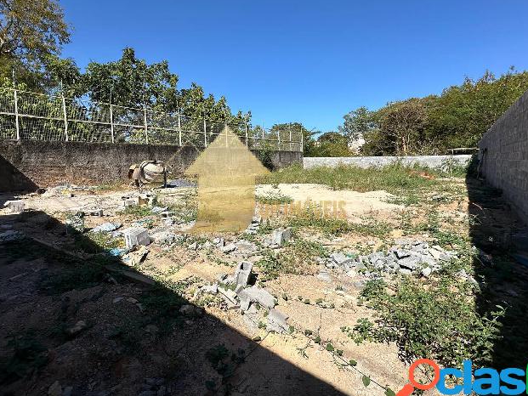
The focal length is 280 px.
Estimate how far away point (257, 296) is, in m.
2.76
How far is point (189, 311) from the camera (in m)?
2.57
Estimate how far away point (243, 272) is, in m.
3.08
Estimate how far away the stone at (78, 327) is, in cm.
227.5
